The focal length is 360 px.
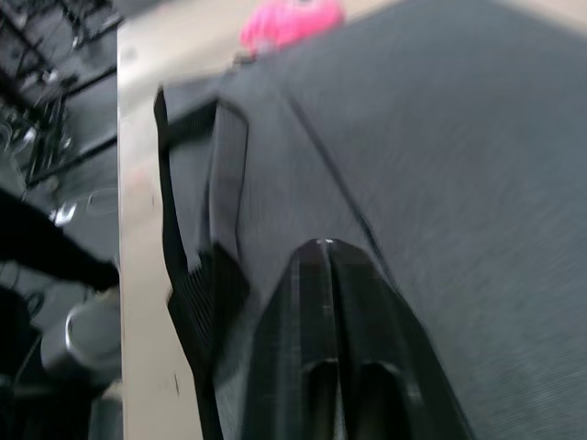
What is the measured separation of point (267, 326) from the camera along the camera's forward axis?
6.2cm

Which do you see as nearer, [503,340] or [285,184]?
[503,340]

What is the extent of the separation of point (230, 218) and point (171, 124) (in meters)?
0.102

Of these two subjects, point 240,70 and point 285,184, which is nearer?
point 285,184

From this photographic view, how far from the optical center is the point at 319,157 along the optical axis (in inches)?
7.73

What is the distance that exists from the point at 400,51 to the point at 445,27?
0.122 feet

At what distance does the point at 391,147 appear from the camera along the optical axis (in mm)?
185

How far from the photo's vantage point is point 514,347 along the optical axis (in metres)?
0.118

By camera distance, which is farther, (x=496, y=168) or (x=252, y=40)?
(x=252, y=40)

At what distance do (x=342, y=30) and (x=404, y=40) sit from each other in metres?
0.062

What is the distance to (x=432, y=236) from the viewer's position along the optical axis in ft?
0.483

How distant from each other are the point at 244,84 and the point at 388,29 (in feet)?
0.387

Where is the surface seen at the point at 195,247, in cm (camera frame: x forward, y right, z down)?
(17.8, -4.9, 1.5)

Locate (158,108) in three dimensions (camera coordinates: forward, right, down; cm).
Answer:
(26.9, -10.2, -8.2)

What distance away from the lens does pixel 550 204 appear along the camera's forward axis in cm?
14.4

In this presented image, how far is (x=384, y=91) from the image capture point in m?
0.221

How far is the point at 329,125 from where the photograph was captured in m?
0.212

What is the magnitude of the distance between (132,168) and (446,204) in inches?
9.18

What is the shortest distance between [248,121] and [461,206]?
150mm

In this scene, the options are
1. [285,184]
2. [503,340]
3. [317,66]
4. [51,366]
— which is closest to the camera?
[503,340]

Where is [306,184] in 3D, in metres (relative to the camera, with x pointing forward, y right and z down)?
(0.188, 0.007, -0.017)

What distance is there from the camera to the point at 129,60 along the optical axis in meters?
0.450

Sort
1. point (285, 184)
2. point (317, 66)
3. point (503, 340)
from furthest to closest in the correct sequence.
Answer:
point (317, 66)
point (285, 184)
point (503, 340)
